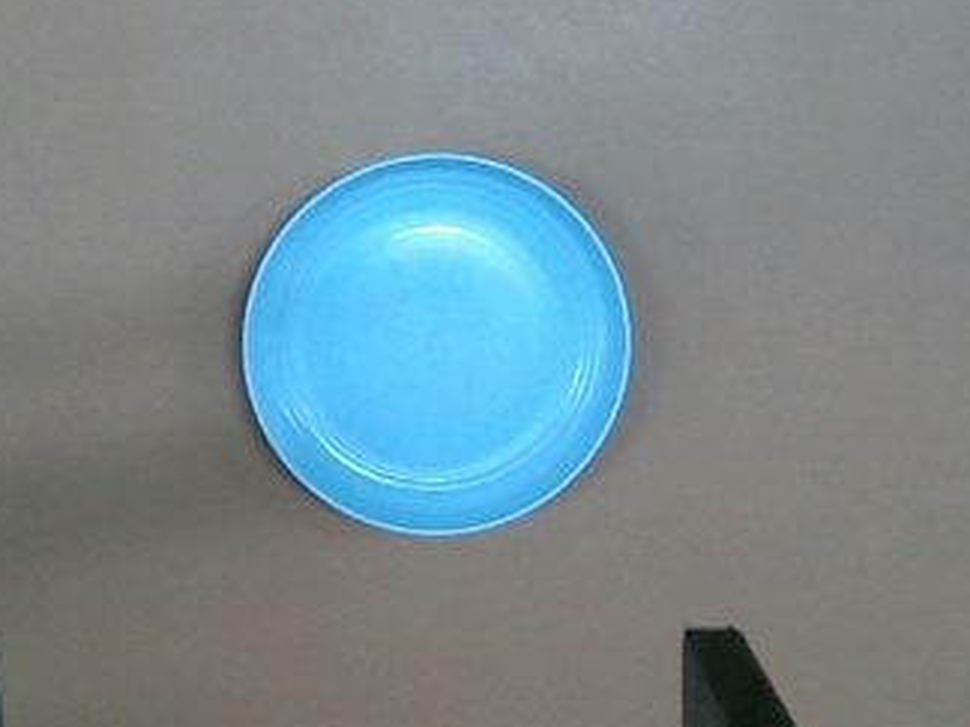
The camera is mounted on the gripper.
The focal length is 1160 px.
the blue plate near x=435, y=348 measured width: 198 millimeters
range to the blue plate near x=435, y=348: 610 millimeters
